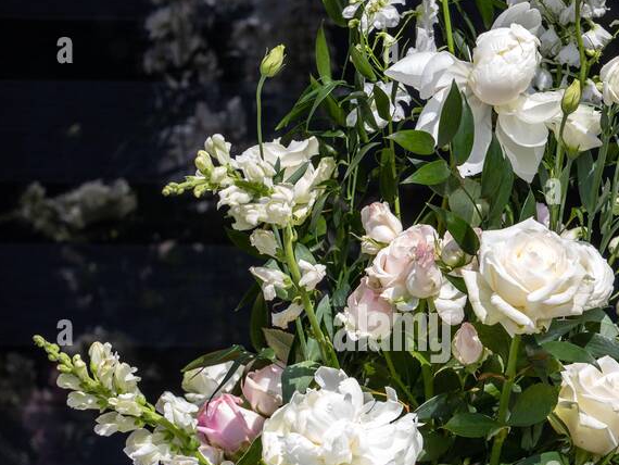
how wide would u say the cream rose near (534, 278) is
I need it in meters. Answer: 0.103 meters
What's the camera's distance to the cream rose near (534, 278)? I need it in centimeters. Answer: 156.2 centimeters
